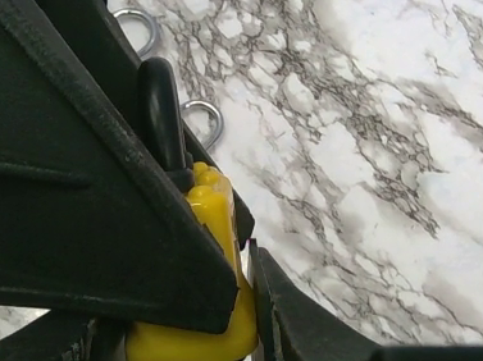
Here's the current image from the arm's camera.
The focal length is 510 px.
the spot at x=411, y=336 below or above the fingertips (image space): Below.
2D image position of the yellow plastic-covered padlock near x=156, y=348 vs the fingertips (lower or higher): Lower.
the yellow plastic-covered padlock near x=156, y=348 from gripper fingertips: 0.050 meters.
